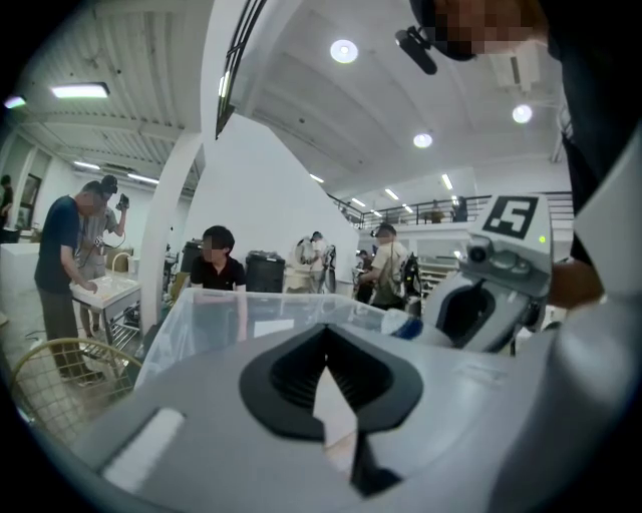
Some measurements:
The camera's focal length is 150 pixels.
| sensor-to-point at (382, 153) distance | 5.32 metres |
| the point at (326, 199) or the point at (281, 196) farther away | the point at (326, 199) |
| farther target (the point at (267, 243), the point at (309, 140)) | the point at (309, 140) |
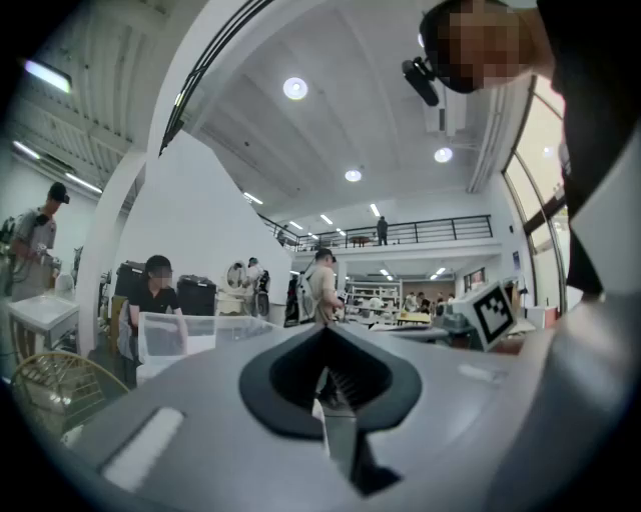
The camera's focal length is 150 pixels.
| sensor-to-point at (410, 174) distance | 5.26 metres |
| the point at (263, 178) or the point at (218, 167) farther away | the point at (263, 178) |
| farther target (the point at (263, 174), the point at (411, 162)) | the point at (263, 174) |
